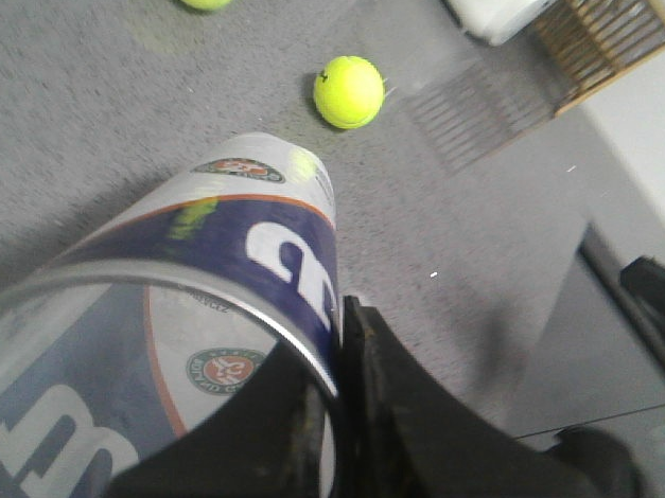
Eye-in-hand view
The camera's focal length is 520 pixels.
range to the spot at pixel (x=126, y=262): 0.089 metres
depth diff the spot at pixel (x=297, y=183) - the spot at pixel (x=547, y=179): -0.694 metres
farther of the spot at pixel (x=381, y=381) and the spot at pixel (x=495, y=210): the spot at pixel (x=495, y=210)
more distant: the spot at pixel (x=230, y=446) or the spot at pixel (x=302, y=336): the spot at pixel (x=302, y=336)
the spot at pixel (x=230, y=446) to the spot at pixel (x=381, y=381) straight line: 0.028 metres
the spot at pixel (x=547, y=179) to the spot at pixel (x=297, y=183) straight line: 0.790 metres
